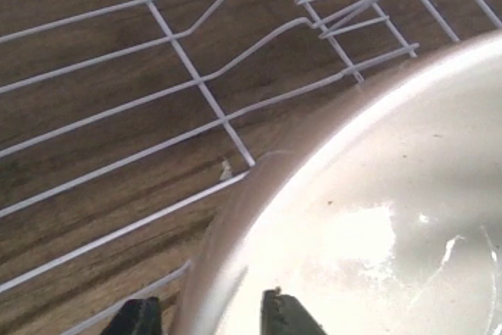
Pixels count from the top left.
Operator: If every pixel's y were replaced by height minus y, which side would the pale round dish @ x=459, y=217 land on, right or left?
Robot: Right.
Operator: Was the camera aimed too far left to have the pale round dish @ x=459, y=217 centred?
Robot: Yes.
